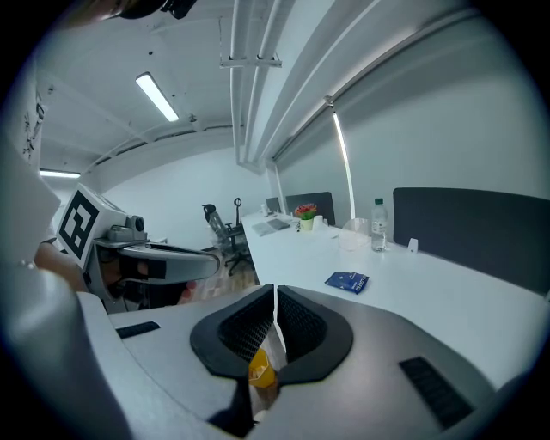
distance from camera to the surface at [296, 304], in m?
Roughly 0.076 metres.
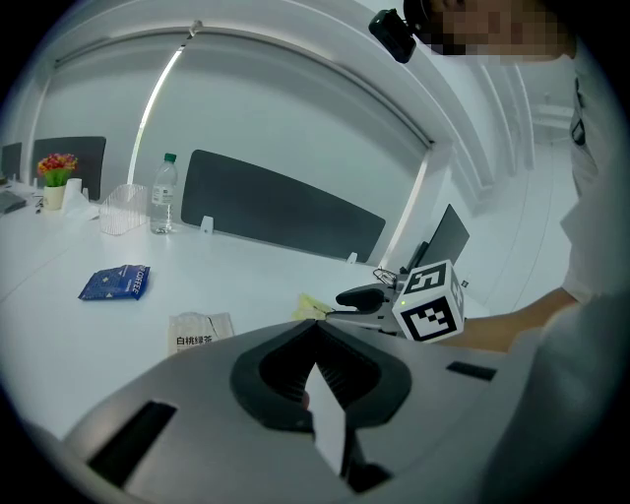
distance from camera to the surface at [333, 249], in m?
Roughly 0.618 metres.
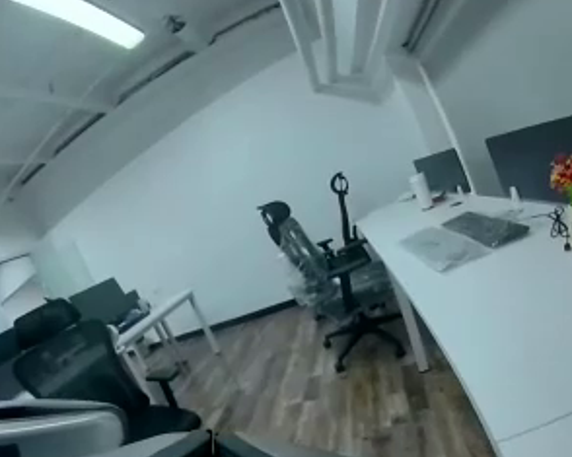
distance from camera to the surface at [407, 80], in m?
Roughly 2.136 metres.
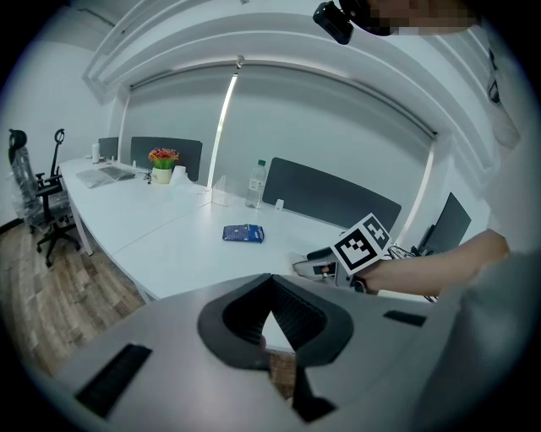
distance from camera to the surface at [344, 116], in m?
Roughly 0.674 metres.
